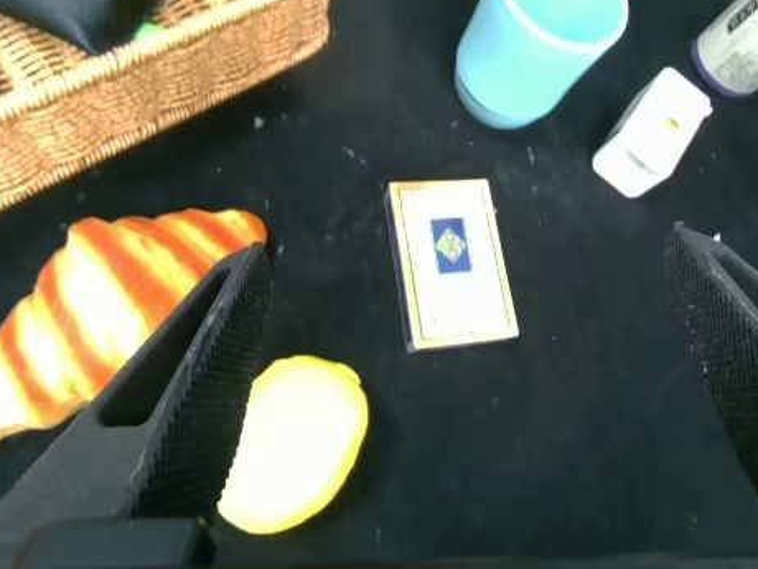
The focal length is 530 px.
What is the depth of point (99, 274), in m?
0.222
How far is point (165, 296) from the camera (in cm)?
23.4
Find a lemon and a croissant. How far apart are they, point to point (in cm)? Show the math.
Lemon: at (307, 406), depth ≈ 22.5 cm
Croissant: at (116, 279), depth ≈ 22.3 cm
Difference in the image plane ≈ 9.7 cm
Depth difference = 22.5 − 22.3 = 0.2 cm
Straight-line distance = √(difference in the image plane² + depth difference²) = √(9.7² + 0.2²) = 9.7 cm
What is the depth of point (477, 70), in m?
0.324
